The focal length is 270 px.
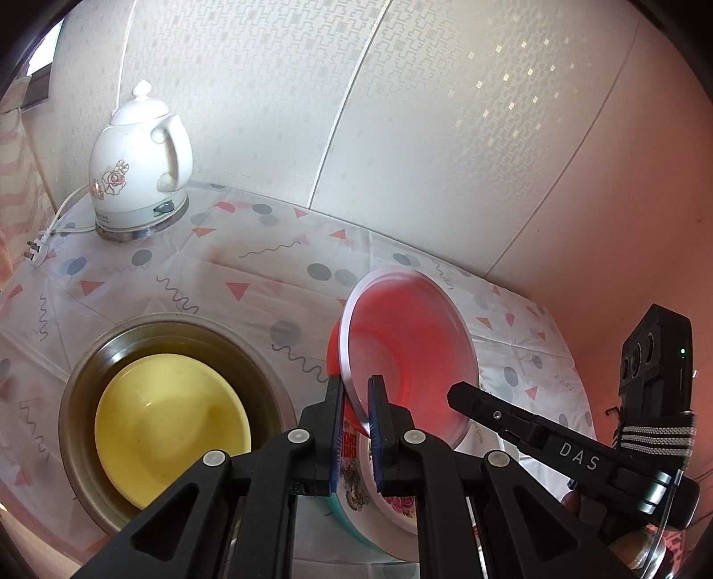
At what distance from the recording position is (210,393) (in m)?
0.172

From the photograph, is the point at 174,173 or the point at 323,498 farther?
the point at 174,173

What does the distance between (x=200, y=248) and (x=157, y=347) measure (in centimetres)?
16.6

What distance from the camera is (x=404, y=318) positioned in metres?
0.193

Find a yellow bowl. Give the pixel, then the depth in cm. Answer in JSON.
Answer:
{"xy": [172, 426], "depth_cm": 16.0}

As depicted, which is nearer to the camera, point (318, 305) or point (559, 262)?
point (318, 305)

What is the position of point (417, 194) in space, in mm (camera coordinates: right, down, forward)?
(103, -193, 414)

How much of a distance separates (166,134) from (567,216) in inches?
27.04

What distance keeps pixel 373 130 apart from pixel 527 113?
0.256m

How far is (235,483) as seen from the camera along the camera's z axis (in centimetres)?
6.4

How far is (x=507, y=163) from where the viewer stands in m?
0.356

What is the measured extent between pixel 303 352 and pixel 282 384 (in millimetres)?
82

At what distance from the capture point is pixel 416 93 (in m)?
0.286

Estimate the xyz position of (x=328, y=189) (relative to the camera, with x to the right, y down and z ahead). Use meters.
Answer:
(-0.042, -0.195, 0.408)

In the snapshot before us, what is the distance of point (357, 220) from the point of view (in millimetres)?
455

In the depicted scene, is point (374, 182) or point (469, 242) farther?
point (469, 242)

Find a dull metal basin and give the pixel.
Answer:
(80, 383)

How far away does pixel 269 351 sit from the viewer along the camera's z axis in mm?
247

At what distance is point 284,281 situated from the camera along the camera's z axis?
308 mm
